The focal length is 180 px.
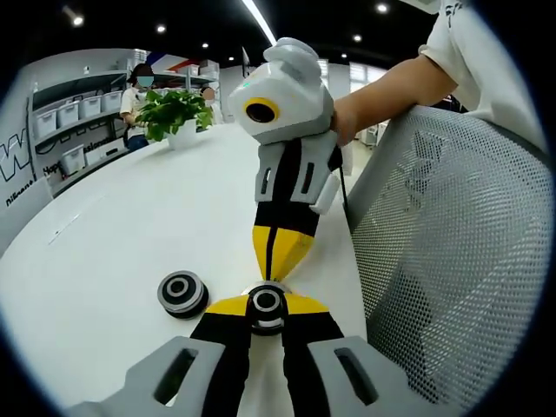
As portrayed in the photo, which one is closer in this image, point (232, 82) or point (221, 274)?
point (221, 274)

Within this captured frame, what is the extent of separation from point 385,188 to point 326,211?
0.439 ft

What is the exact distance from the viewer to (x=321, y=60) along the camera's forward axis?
391.6 cm

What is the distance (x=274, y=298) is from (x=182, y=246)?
0.429 feet

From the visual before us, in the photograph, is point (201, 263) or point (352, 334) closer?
point (352, 334)

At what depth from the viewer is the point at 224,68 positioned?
4.284 metres

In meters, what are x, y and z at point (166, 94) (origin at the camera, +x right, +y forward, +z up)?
(-0.466, 0.574, 0.509)

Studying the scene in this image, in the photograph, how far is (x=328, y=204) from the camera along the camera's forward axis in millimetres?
131

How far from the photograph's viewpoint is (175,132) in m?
0.642

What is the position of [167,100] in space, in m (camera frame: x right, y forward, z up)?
(-0.449, 0.572, 0.469)

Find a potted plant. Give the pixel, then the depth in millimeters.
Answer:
[169, 114], 590 millimeters

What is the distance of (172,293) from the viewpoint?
12.0cm

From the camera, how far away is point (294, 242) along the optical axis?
0.130 m

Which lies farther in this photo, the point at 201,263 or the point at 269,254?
the point at 201,263

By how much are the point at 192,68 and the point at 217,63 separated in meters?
1.185

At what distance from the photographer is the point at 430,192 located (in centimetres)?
13.7

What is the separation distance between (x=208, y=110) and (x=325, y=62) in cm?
540.3

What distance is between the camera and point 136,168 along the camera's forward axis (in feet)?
1.710
